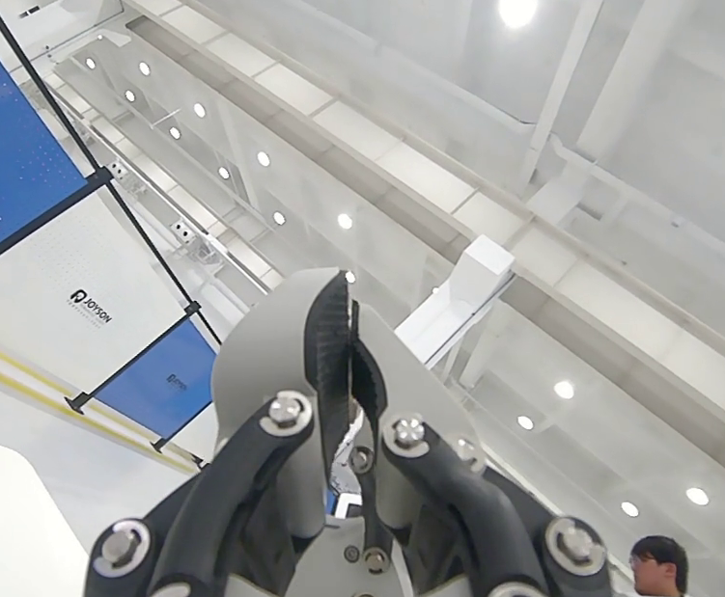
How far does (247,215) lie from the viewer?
7.63 m

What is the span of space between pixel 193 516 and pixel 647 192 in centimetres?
521.3

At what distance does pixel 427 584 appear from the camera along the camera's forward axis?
93 millimetres

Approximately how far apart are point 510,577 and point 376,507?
0.04m

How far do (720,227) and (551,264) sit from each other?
153.0 centimetres

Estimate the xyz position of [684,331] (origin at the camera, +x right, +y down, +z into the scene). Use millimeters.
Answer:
(3232, 326, 4504)

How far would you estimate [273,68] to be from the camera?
248.43 inches

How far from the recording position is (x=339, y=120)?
19.617 ft

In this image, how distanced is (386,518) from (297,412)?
0.03m

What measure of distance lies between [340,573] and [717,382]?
5446mm

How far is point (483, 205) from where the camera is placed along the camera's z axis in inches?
206.03

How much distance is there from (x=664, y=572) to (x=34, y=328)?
2.88m

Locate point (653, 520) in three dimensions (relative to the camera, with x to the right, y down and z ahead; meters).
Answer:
(3.769, 2.872, 5.708)

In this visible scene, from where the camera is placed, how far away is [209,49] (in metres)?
6.42

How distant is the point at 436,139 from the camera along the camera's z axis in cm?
591.4

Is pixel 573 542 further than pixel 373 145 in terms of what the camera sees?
No

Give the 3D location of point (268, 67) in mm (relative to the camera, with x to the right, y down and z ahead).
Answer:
(-1275, -3140, 6320)

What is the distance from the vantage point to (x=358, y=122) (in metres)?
5.97

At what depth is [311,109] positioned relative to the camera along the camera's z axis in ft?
19.75
